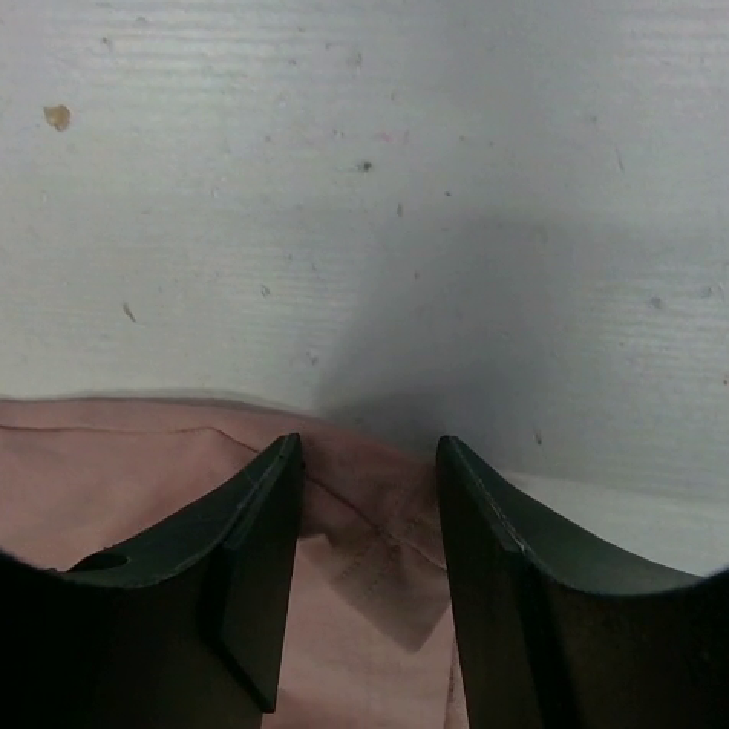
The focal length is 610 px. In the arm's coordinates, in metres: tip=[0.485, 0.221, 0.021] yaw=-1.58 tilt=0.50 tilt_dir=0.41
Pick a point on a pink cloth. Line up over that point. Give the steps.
Pink cloth: pixel (49, 481)
Going straight down, the gripper lands at: (373, 437)
Gap right in the image ≈ -0.104 m
Gap up in the image ≈ -0.029 m
Image right, in the arm's axes = (cos(yaw), sin(yaw)) = (cos(-1.58), sin(-1.58)) = (-0.009, -1.000)
Image up, in the arm's axes = (-sin(yaw), cos(yaw)) = (1.000, -0.009)
Move = gap right × image right + gap up × image up = -0.104 × (-0.009, -1.000) + (-0.029) × (1.000, -0.009) = (-0.028, 0.104) m
Goal = tip + move = (0.485, 0.221) + (-0.028, 0.104) = (0.457, 0.325) m
Distance to move = √((-0.028)² + 0.104²) = 0.108 m
Lined up to begin with (within 0.02 m)? 0.108 ≥ 0.02, so no
